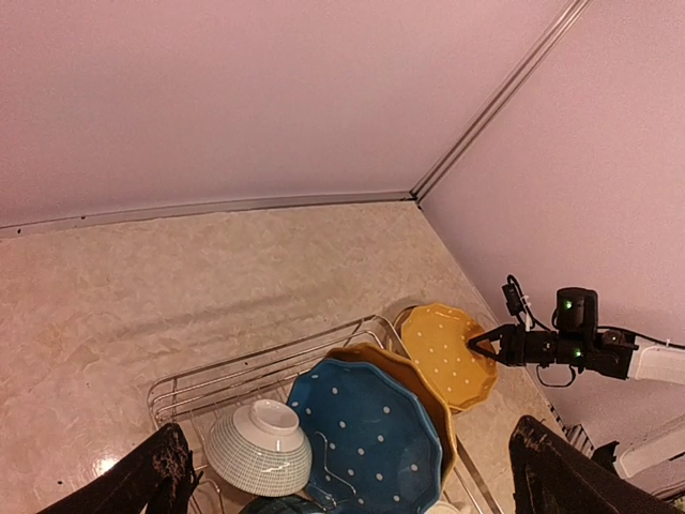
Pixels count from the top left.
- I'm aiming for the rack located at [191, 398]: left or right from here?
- Left.
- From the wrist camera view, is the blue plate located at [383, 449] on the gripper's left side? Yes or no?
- No.
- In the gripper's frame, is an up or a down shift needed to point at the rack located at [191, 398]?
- Down.
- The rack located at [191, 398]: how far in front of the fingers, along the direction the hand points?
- 22.3 cm.
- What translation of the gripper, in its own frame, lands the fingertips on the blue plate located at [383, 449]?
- Right: 3.8 cm; down: 22.4 cm; forward: 15.4 cm.
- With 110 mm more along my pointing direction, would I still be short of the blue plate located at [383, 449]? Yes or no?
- Yes.
